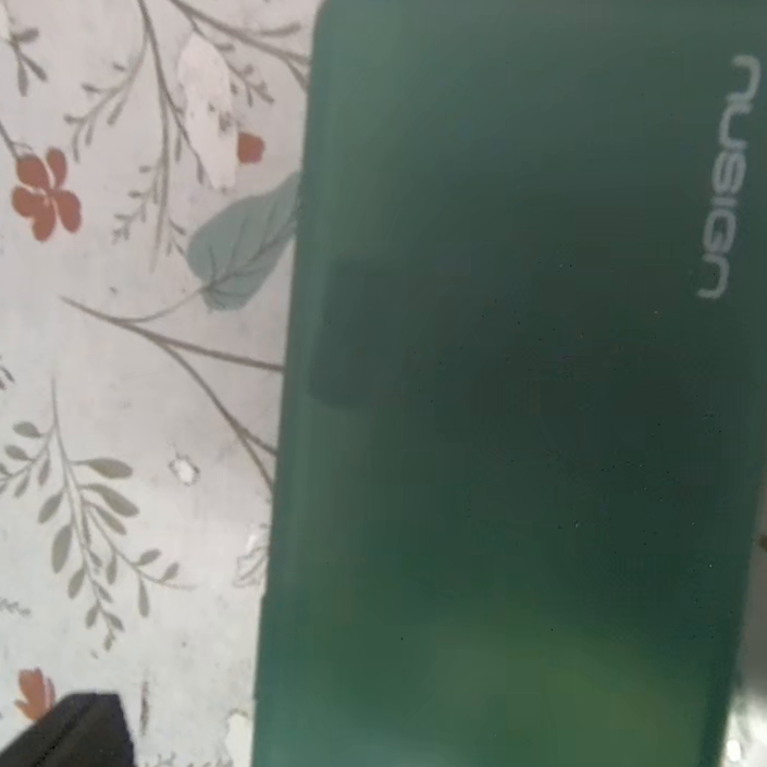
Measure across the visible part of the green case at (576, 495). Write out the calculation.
True size: about 7.3 cm
Opposite edges: (276, 468), (758, 512)
Size in pixels = sqrt((758 - 276)^2 + (512 - 468)^2) = 484 px
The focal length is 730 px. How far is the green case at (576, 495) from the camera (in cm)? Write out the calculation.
Distance from the camera = focal length * true size / size in pixels = 730 * 7.3 / 484 = 11.0 cm
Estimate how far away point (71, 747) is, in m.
0.086
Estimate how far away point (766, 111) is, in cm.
9.3
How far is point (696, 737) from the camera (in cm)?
10.3
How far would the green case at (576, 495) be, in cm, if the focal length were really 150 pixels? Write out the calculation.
Distance from the camera = focal length * true size / size in pixels = 150 * 7.3 / 484 = 2.3 cm
